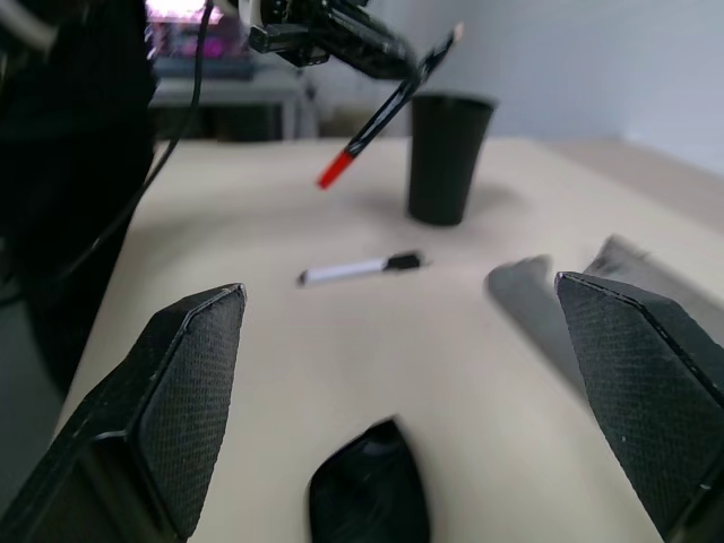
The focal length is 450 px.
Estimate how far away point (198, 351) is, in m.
0.073
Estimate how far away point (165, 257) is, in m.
0.373
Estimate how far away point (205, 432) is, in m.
0.074
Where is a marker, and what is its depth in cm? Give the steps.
Position in the image: (405, 260)
Edges: (298, 278), (422, 259)
Apparent size = sqrt((422 - 298)^2 + (278 - 259)^2) = 125 px
Actual size: about 10.4 cm
Depth = focal length * actual size / apparent size = 450 * 10.4 / 125 = 37.4 cm
